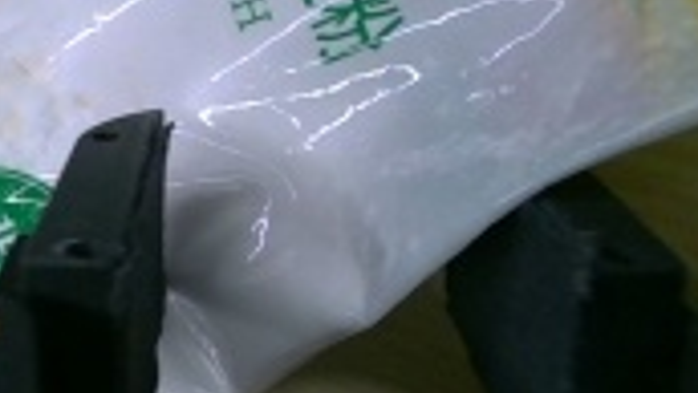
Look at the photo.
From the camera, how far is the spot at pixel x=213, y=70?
Approximately 3.7 in.
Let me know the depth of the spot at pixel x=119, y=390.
Approximately 2.8 in.
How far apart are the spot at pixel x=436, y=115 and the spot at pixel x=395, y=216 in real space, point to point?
Approximately 0.4 in.
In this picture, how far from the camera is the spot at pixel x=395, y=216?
Approximately 3.5 in.
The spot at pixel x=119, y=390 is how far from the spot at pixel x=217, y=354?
Approximately 0.9 in.
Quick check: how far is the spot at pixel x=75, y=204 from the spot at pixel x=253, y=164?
Approximately 0.8 in.
